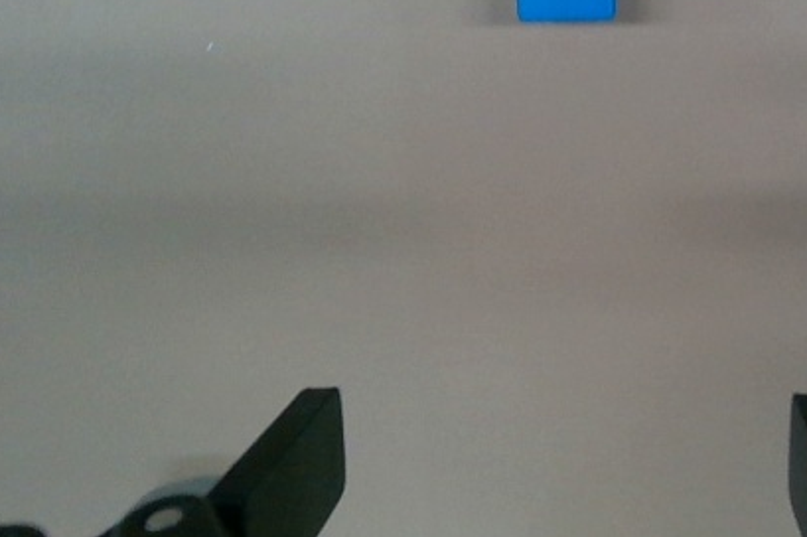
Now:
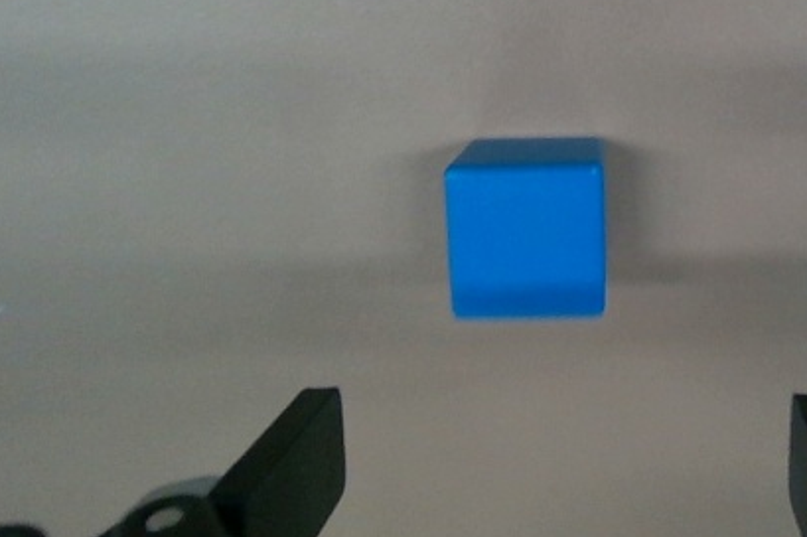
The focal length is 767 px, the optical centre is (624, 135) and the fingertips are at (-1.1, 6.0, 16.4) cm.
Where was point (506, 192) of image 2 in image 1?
out of view
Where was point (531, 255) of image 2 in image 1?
out of view
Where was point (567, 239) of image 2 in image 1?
out of view
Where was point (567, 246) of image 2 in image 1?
out of view
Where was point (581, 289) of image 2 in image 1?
[598, 0]
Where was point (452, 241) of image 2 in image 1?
out of view
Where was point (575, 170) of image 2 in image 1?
out of view
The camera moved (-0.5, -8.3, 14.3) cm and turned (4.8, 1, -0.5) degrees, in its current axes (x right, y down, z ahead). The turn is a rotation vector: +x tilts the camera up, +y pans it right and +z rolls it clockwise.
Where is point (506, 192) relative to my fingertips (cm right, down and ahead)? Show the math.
Match in image 1: out of view, so can't triangulate
Depth by eye ≈ 23.4 cm
Right of the camera = (x - centre x) × depth / focal length = (506 - 624) × 23.4 / 767 = -3.6 cm
Down from the camera = (y - centre y) × depth / focal length = (192 - 135) × 23.4 / 767 = 1.7 cm
From the fingertips = (right, down, depth) - fingertips = (-3.6, 1.7, 23.4) - (-1.1, 6.0, 16.4) = (-2.5, -4.3, 7.0) cm
Between the fingers? no
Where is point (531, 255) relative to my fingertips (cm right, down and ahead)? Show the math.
Match in image 1: out of view, so can't triangulate
Depth by eye ≈ 23.9 cm
Right of the camera = (x - centre x) × depth / focal length = (531 - 624) × 23.9 / 767 = -2.9 cm
Down from the camera = (y - centre y) × depth / focal length = (255 - 135) × 23.9 / 767 = 3.7 cm
From the fingertips = (right, down, depth) - fingertips = (-2.9, 3.7, 23.9) - (-1.1, 6.0, 16.4) = (-1.8, -2.3, 7.5) cm
Between the fingers? no
